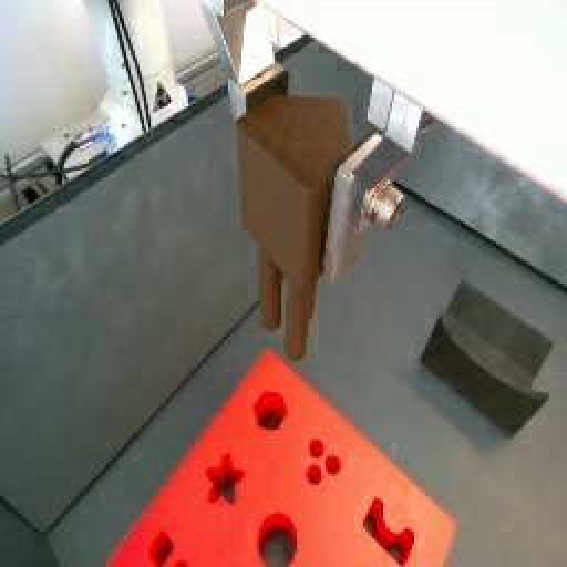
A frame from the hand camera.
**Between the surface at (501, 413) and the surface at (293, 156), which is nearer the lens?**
surface at (293, 156)

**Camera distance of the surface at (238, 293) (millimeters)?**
487

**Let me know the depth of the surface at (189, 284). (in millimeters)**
449

